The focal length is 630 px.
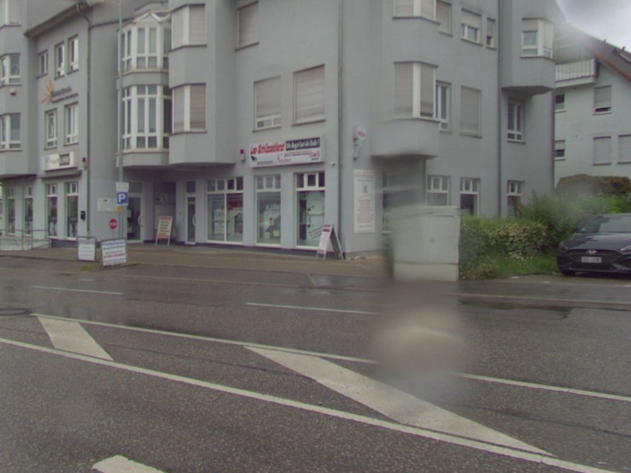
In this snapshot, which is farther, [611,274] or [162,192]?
[162,192]

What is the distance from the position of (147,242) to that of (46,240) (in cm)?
547

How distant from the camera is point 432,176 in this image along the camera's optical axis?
880 inches

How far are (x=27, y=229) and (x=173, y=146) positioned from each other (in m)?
11.5

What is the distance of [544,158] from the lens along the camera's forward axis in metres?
28.3

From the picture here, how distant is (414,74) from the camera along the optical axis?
1969 centimetres

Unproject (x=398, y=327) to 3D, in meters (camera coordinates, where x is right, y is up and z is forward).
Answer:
(1.76, -1.93, 14.24)

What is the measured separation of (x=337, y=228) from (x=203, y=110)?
6.75 metres

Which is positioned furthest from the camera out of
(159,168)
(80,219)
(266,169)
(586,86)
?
(586,86)

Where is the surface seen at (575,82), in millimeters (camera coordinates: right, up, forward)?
(14463, 8498, 37728)

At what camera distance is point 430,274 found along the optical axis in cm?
1385

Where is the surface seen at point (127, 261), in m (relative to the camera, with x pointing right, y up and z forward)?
(-5.69, -0.74, 18.53)

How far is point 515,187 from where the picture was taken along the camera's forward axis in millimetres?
27165

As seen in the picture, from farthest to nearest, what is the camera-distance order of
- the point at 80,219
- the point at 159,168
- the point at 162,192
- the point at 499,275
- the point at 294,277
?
the point at 162,192, the point at 80,219, the point at 159,168, the point at 294,277, the point at 499,275

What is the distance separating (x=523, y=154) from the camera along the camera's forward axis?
26.9m

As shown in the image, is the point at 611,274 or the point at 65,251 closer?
the point at 611,274

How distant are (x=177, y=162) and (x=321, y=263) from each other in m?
6.92

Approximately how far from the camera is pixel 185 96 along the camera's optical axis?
22.1m

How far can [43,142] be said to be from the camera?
2752cm

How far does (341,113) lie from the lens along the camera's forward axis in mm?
19089

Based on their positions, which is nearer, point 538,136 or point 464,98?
point 464,98

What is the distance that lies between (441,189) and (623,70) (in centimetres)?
2096

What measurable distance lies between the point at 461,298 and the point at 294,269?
20.9ft
